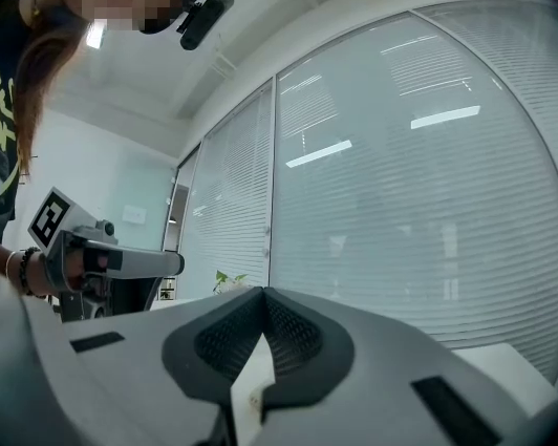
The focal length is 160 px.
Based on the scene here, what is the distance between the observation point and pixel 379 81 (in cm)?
46.3

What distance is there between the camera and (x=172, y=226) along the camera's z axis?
2.08 m

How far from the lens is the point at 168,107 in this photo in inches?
76.23

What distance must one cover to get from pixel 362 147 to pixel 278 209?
41.4cm

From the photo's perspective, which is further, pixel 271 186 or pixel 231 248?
pixel 231 248

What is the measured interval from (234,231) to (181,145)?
241.5 centimetres

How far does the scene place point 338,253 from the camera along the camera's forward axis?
0.50 m

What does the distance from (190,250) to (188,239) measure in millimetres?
122

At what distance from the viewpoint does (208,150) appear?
4.666ft

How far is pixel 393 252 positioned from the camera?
1.309ft

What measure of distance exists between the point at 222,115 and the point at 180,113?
5.552 feet

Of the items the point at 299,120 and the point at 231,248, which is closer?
the point at 299,120

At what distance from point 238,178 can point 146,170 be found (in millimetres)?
1866

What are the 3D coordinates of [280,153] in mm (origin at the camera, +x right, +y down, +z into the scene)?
(11, -347, 747)

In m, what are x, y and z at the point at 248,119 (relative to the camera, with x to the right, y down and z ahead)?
(-0.231, -0.802, 1.056)

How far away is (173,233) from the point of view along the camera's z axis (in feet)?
6.87

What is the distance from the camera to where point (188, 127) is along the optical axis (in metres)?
2.34

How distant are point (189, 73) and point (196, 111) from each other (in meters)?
0.81

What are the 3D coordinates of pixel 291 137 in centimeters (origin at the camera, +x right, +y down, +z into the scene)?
(6.5, -42.3, 72.4)

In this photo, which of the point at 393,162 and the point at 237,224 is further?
the point at 237,224

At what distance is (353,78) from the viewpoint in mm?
540

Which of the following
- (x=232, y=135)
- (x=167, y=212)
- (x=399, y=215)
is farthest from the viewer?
(x=167, y=212)

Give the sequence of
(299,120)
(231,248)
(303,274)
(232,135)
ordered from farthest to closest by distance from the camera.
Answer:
(232,135) → (231,248) → (299,120) → (303,274)
